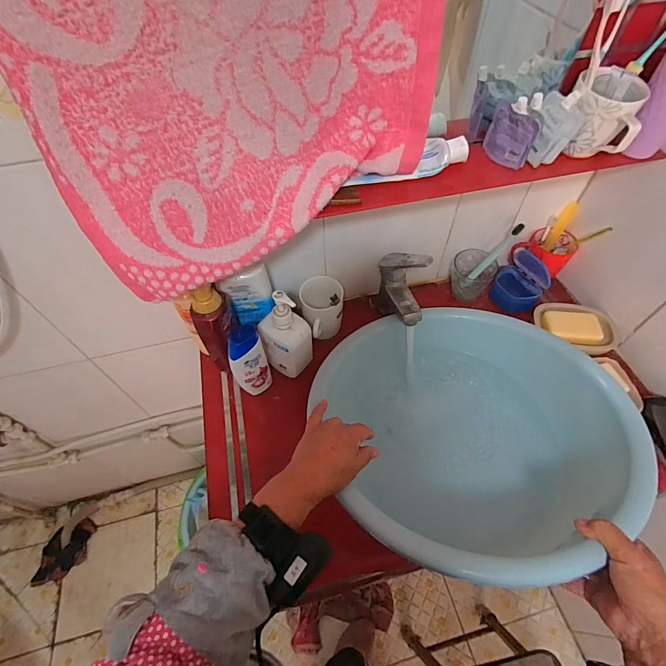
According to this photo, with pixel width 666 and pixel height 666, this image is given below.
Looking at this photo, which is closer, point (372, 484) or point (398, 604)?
point (372, 484)

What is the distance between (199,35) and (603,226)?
712mm

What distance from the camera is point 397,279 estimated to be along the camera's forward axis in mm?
683

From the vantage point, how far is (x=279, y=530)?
0.377 m

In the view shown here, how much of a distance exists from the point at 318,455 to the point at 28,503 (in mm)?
1206

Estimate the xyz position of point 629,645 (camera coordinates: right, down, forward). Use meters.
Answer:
(0.261, 0.275, 0.325)

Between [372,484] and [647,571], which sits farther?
[372,484]

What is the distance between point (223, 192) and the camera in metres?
0.427

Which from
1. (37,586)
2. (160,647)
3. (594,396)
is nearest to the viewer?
(160,647)

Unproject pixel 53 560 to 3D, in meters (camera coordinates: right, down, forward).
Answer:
(-0.854, 0.696, 1.131)

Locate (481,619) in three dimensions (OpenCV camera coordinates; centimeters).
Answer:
(41.7, 80.8, 104.2)

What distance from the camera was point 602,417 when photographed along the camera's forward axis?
0.513 meters

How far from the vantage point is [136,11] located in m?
0.326

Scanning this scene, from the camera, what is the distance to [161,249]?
458 millimetres

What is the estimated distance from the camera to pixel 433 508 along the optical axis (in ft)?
1.924

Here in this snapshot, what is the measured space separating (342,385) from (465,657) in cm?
98.4

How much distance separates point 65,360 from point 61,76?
56.2 centimetres

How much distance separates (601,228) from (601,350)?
229mm

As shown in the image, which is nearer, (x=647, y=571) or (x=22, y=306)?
(x=647, y=571)

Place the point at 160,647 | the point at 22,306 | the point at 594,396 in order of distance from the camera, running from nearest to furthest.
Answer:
the point at 160,647 < the point at 594,396 < the point at 22,306

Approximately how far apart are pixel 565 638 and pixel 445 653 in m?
0.342

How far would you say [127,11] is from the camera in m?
0.323

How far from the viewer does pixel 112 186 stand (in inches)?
15.85
